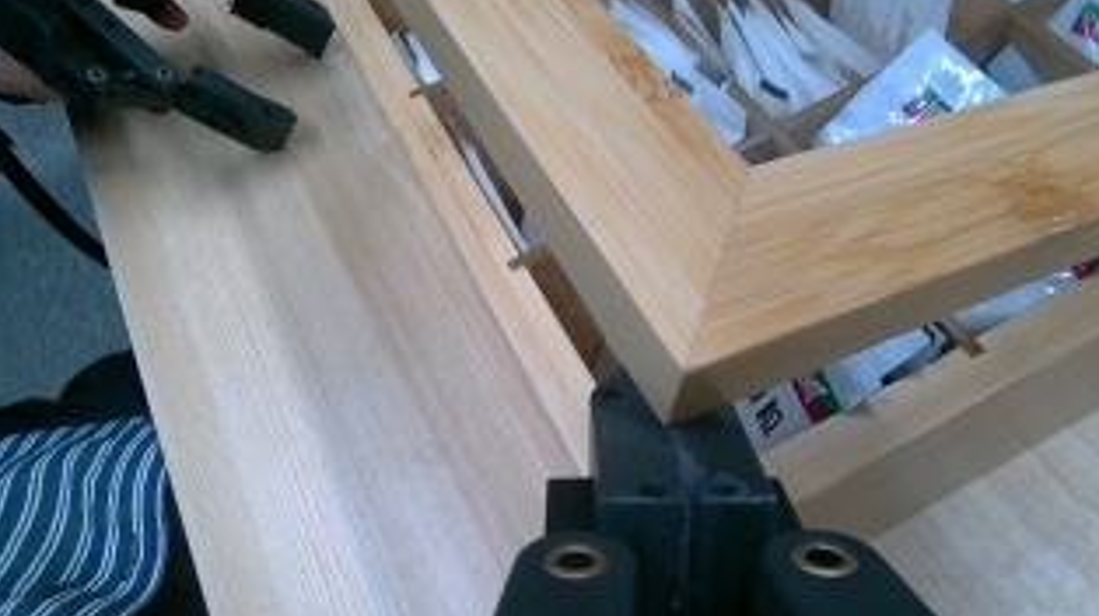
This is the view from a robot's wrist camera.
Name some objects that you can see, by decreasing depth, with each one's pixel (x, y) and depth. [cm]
1. small plastic packet: [740, 57]; 19.7 cm
2. small plastic packet: [1009, 68]; 19.2 cm
3. small plastic packet: [929, 75]; 18.0 cm
4. small plastic packet: [778, 414]; 15.8 cm

